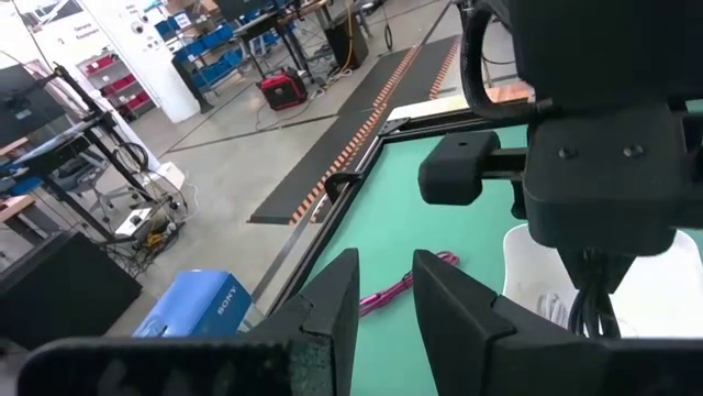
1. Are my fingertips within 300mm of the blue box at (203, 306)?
Yes.
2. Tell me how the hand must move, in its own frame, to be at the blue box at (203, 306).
134mm left, then 124mm down, then 146mm forward.
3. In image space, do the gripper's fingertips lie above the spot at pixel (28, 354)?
Yes.
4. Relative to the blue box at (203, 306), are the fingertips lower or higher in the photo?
Higher.
